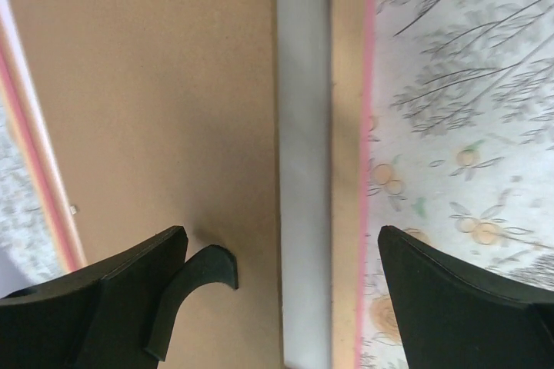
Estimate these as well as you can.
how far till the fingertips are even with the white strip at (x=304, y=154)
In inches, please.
The white strip at (x=304, y=154) is 2.4 inches ahead.

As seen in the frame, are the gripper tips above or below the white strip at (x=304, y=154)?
In the frame, the gripper tips are below the white strip at (x=304, y=154).

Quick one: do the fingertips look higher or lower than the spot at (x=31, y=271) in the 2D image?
In the 2D image, the fingertips appear higher than the spot at (x=31, y=271).

